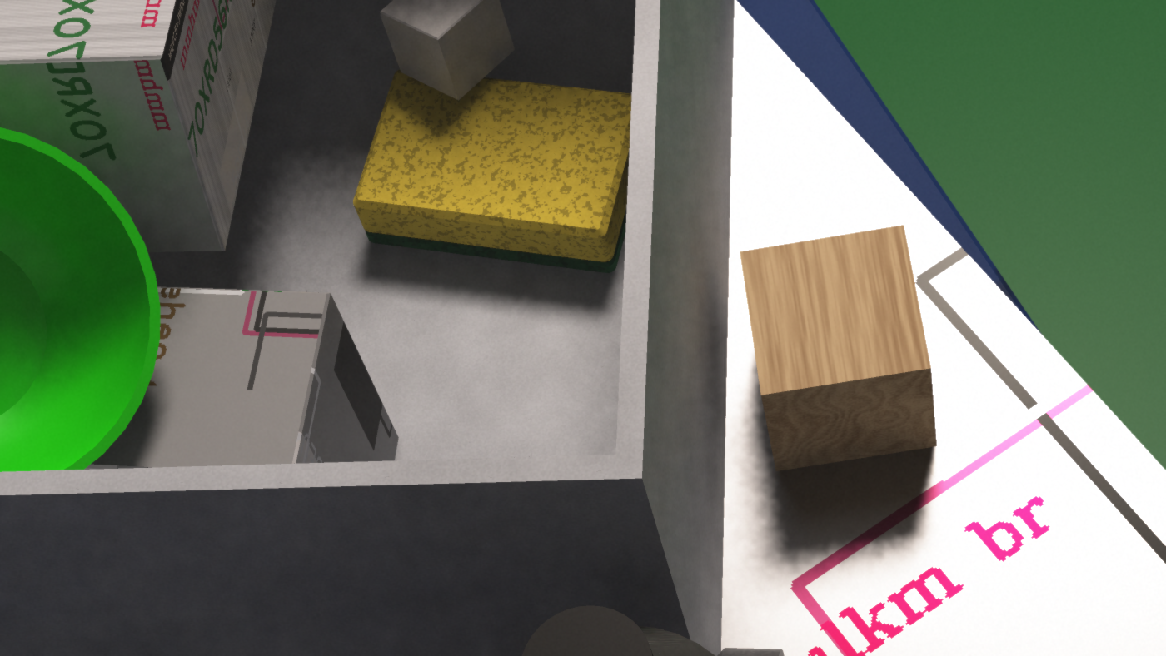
Now determine: the spot at pixel 1054,323 or the block at 447,41, which is farther from the camera?
A) the spot at pixel 1054,323
B) the block at 447,41

A

Camera-to-cube at 839,348 range?
A) 1250 millimetres
B) 747 millimetres

B

Give me the depth of the sponge at 500,172.
A) 824 millimetres
B) 1421 millimetres

A

Depth of the spot at pixel 966,15 from the viewer?
A) 592 millimetres
B) 1057 millimetres
C) 1886 millimetres

C

distance from camera to the spot at pixel 608,609?
A) 573 millimetres
B) 1141 millimetres

A

